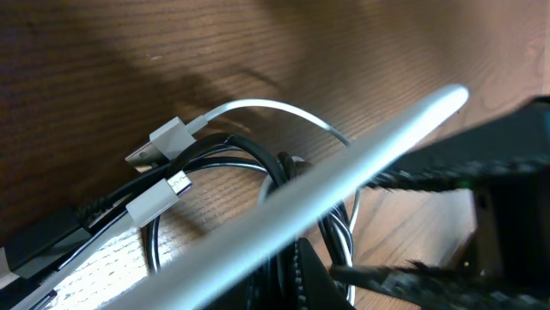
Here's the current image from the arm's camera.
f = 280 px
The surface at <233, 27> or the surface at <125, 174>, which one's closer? the surface at <125, 174>
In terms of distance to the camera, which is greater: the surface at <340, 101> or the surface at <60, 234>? the surface at <340, 101>
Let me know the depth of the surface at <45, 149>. 94 millimetres
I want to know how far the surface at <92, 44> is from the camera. 99 millimetres
